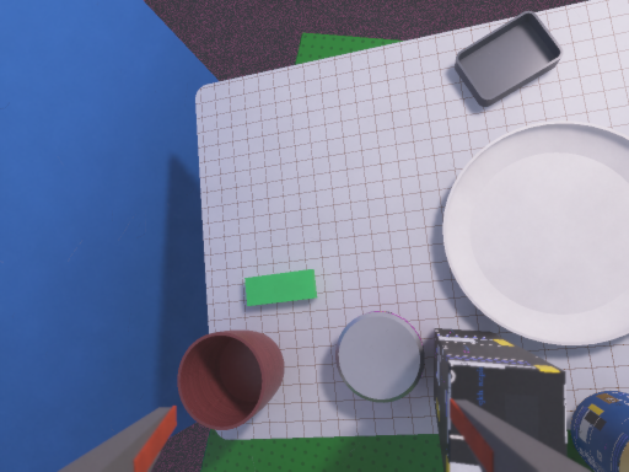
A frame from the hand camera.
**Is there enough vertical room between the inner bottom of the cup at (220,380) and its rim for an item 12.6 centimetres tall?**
nope

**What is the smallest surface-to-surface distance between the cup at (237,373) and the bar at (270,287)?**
~2.6 centimetres

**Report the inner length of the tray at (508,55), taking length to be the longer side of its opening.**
~8.3 centimetres

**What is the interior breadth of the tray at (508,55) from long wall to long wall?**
~5.7 centimetres

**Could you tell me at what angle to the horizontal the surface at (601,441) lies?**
~90 degrees

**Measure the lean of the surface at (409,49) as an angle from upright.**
~90 degrees

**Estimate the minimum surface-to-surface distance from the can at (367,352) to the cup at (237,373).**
~5.9 centimetres

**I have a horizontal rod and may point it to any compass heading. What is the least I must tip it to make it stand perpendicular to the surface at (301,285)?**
~90 degrees

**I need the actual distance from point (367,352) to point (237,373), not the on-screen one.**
~15.3 centimetres

